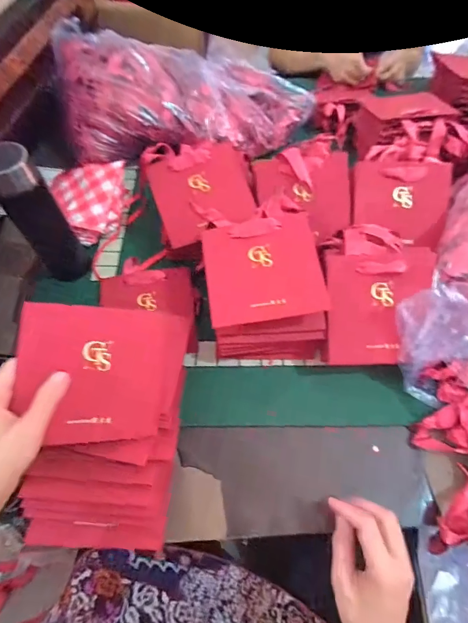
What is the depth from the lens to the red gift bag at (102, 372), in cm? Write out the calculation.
Edge pixels: (16, 366), (183, 366)
Actual span across the line of sight ≈ 17.6 cm
Apparent span = 183 - 16 = 167 px
Focal length ≈ 350 px
Distance from the camera = focal length × actual span / apparent span = 350 × 17.6 / 167 = 36.9 cm
